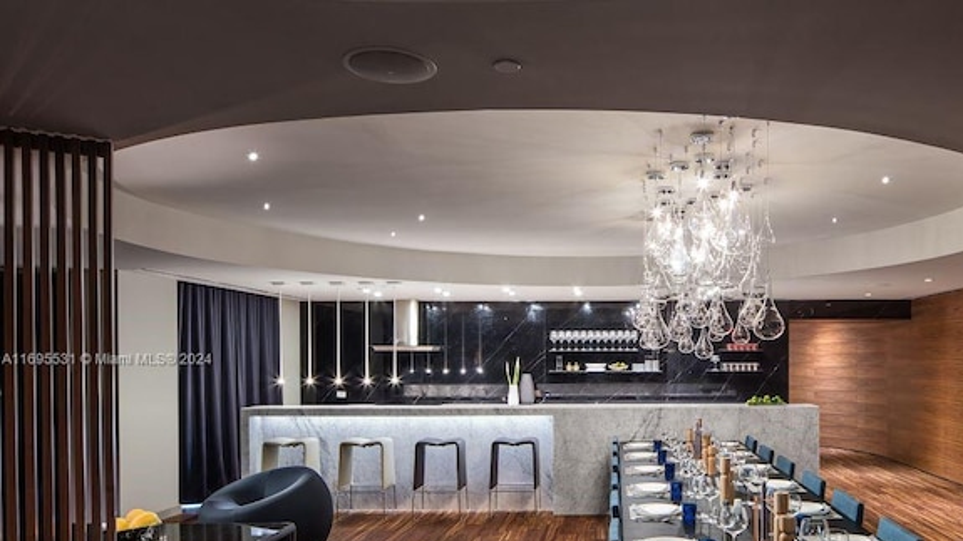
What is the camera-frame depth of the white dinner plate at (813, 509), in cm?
423.0
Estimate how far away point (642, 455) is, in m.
6.35
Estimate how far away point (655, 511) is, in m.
4.10
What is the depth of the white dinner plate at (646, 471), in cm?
552.7
